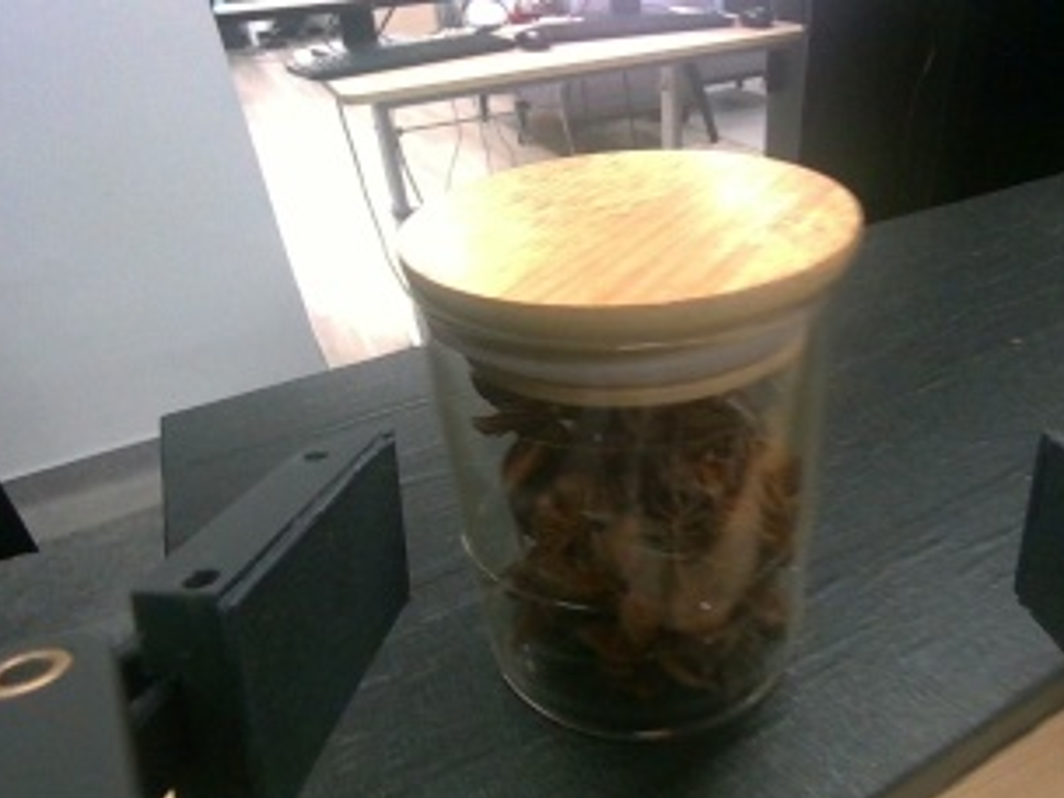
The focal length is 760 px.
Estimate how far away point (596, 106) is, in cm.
322.5
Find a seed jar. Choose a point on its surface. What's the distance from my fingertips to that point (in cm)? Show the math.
Where the fingertips would meet: at (711, 471), depth ≈ 11.4 cm
Seed jar: at (624, 274), depth ≈ 9.2 cm
Ahead = object depth - fingertip depth = 9.2 - 11.4 = -2.2 cm
Right of the fingertips ≈ -1.2 cm
Down from the fingertips ≈ -2.5 cm
Straight-line distance = √(ahead² + right² + down²) = √((-2.2)² + (-1.2)² + (-2.5)²) = 3.5 cm
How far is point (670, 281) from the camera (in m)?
0.091
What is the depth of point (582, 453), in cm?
10.1
